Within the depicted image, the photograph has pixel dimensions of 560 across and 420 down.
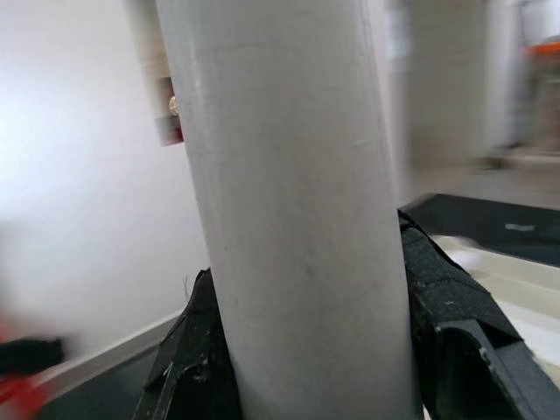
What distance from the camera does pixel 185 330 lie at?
63 mm

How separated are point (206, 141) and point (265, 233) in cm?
1.7

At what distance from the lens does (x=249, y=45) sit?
5.2 cm

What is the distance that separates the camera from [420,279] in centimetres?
6.4

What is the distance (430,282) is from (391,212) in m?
0.01

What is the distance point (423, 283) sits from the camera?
0.06 metres

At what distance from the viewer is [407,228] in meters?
0.08

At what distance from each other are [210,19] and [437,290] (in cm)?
5.7

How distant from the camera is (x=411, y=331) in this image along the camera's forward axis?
2.48 inches

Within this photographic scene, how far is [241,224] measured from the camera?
55mm

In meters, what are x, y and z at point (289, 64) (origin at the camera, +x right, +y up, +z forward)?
(0.001, 0.020, 0.052)

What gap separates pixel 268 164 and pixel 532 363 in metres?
0.05

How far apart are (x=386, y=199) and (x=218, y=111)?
3.1 centimetres

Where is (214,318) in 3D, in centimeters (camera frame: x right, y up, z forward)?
(-1.2, -2.1, 6.5)

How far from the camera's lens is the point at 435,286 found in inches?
2.46

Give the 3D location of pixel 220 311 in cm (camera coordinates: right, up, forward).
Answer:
(-1.1, -1.9, 6.3)

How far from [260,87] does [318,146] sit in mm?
12

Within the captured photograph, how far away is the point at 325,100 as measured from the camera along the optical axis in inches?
2.10
